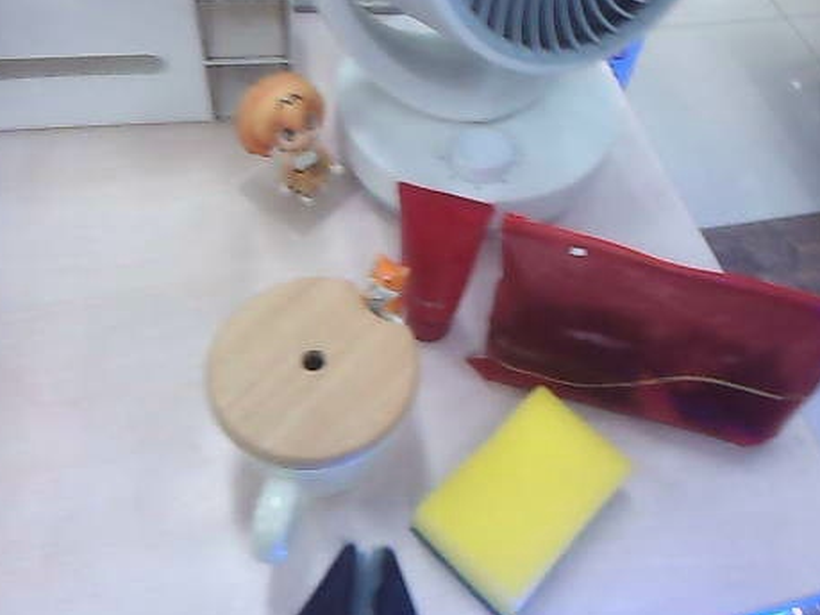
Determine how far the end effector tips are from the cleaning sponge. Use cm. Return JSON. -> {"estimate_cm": 34.6}
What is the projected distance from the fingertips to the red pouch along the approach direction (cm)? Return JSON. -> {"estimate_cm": 30.6}
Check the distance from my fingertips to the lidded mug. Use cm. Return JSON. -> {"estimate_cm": 31.0}
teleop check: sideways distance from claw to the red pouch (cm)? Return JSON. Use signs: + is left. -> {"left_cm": -13.0}
